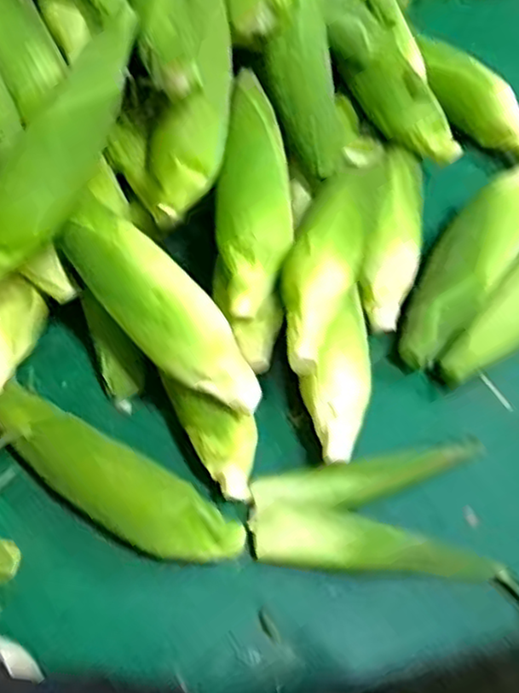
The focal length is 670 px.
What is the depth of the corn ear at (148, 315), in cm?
56.0
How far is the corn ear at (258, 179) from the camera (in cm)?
61.8
